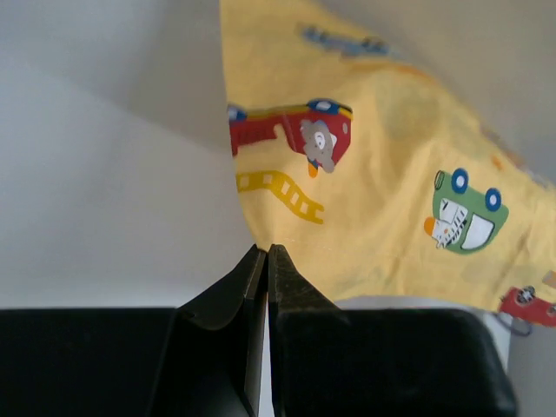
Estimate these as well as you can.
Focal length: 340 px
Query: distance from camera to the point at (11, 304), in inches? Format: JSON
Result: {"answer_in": 11.3}
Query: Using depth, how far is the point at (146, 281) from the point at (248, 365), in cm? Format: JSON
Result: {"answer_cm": 30.4}
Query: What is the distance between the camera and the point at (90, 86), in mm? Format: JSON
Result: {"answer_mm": 335}
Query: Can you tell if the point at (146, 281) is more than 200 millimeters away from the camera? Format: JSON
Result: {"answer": true}
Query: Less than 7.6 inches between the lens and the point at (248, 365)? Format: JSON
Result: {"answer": true}
